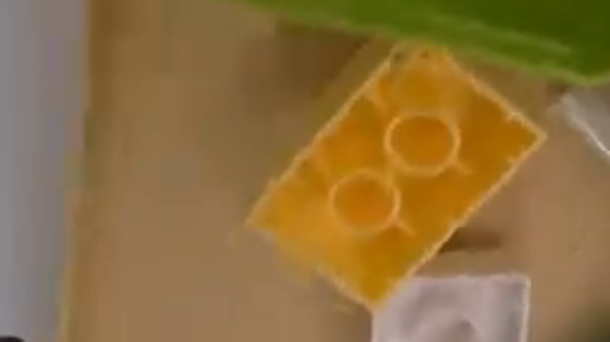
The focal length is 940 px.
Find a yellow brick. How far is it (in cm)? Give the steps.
Location: (403, 171)
Edge pixels: (307, 270), (480, 81)
Span in the image = √((480 − 307)² + (270 − 81)²) = 256 px
Real span ≈ 4.7 cm
Distance from the camera = focal length × real span ÷ span in the image = 940 × 4.7 ÷ 256 = 17.3 cm
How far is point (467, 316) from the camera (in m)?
0.196
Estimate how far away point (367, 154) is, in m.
0.168
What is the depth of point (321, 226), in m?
0.172
